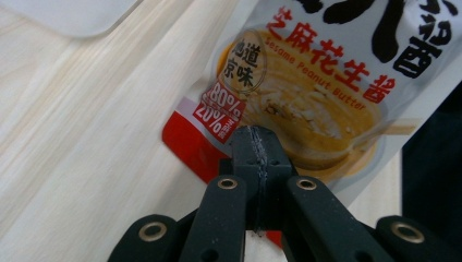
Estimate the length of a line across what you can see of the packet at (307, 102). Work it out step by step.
Physical span ≈ 12.0 cm
Endpoints: (180, 102), (439, 102)
Span in pixels = 439 - 180 = 259 px
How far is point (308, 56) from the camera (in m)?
0.101
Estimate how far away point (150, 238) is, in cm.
5.4
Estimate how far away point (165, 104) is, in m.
0.143
